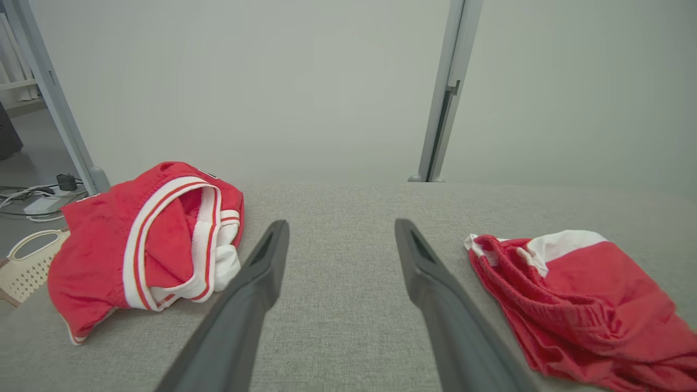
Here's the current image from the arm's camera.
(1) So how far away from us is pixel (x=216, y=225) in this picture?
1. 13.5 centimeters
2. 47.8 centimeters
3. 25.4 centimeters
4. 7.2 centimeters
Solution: 3
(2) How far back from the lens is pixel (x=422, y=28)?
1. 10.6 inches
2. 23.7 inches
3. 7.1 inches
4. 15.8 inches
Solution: 2
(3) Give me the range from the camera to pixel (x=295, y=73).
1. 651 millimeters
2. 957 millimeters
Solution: 1
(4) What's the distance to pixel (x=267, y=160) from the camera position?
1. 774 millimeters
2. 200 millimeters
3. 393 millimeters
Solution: 1
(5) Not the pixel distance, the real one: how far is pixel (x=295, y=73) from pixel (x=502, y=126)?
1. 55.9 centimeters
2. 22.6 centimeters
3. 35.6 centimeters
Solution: 1
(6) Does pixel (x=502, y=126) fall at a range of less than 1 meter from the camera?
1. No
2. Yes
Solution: 2
